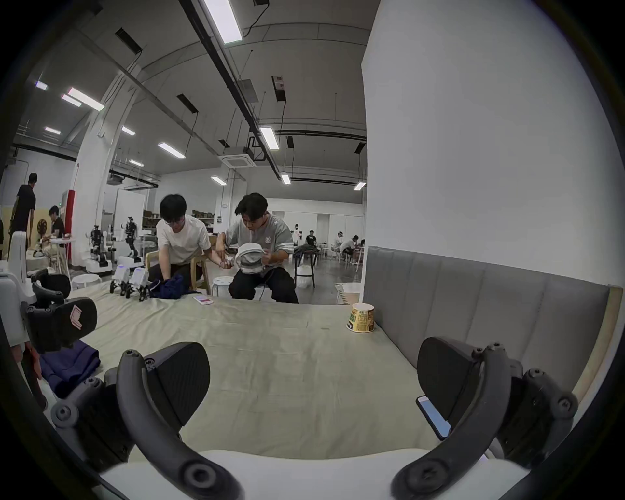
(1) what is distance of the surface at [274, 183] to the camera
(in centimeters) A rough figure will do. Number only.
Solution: 772
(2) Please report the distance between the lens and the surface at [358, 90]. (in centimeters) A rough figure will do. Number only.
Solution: 395
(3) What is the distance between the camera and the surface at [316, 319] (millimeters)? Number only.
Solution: 880
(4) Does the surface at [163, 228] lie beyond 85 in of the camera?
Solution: no
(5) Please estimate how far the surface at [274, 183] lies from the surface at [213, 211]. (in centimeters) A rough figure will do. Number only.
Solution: 298
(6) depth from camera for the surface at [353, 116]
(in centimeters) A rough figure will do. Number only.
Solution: 474
